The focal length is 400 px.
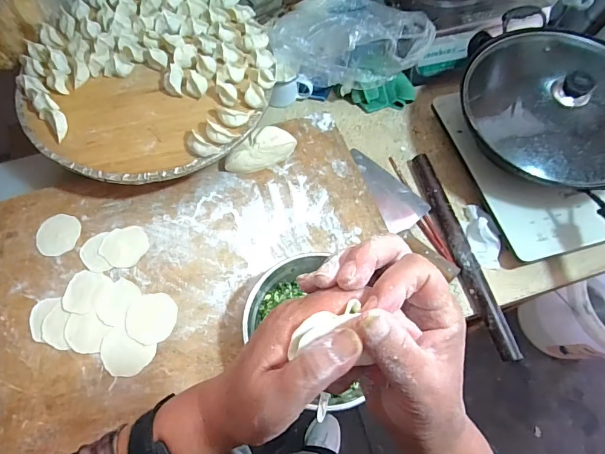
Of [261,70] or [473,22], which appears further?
[473,22]

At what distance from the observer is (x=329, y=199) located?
72.1 centimetres

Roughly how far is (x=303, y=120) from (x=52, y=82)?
1.484 feet

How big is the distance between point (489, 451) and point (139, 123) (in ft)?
2.12

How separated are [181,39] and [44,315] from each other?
1.724ft

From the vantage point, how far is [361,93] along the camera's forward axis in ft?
2.75

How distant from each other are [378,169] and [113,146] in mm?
482

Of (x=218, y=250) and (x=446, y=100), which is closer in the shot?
(x=218, y=250)

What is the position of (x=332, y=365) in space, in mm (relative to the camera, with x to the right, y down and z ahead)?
(15, 71, 208)

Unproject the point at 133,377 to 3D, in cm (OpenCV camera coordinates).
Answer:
(-25.1, 22.3, 57.1)

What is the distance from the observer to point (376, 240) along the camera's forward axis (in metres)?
0.26

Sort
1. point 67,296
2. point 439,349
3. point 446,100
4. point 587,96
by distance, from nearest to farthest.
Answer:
1. point 439,349
2. point 67,296
3. point 587,96
4. point 446,100

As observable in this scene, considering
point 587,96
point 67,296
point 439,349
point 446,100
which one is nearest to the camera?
point 439,349

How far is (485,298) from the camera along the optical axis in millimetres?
672

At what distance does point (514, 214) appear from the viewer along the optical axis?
2.341 ft

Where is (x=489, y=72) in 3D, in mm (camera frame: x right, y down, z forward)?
(318, -267, 742)

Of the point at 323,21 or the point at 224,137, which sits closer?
the point at 224,137

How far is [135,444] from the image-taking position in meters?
0.26

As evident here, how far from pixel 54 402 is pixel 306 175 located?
0.54 meters

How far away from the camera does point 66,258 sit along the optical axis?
641 mm

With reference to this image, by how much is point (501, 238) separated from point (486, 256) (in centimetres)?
3.8

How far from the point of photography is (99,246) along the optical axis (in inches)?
25.82

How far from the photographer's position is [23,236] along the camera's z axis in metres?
0.66
